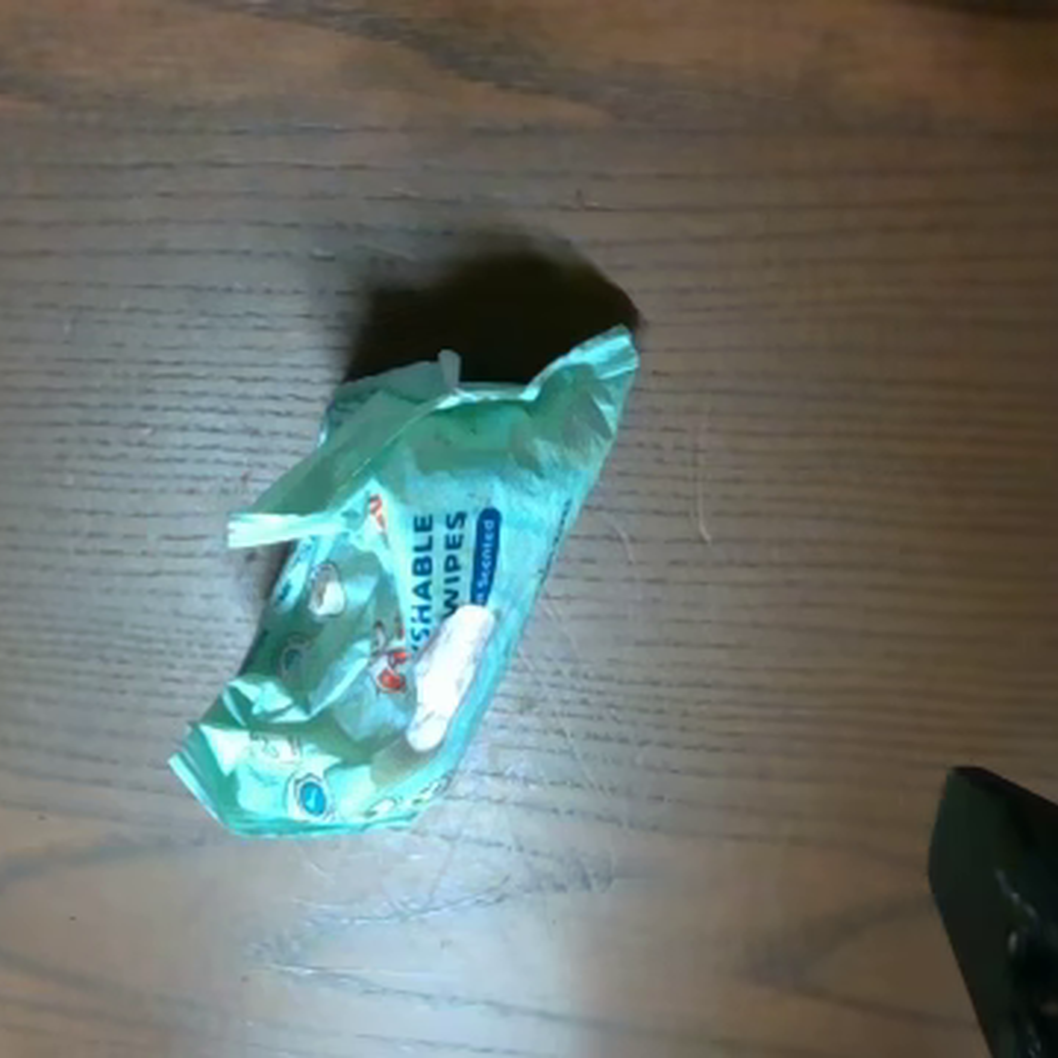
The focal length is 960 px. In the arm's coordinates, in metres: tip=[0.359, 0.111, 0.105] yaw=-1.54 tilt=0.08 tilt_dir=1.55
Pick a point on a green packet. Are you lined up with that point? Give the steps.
Green packet: at (424, 504)
Going straight down, the gripper lands at: (456, 564)
Gap right in the picture ≈ -0.006 m
Gap up in the picture ≈ 0.010 m
Picture right, in the arm's axes = (cos(yaw), sin(yaw)) = (cos(-1.54), sin(-1.54)) = (0.031, -1.000)
Picture up, in the arm's axes = (-sin(yaw), cos(yaw)) = (1.000, 0.031)
Move = gap right × picture right + gap up × picture up = -0.006 × (0.031, -1.000) + 0.010 × (1.000, 0.031) = (0.010, 0.006) m
Target = tip + move = (0.359, 0.111) + (0.010, 0.006) = (0.369, 0.117) m
Distance to move = √(0.010² + 0.006²) = 0.012 m
Lined up (within 0.02 m)? 0.012 < 0.02, so yes
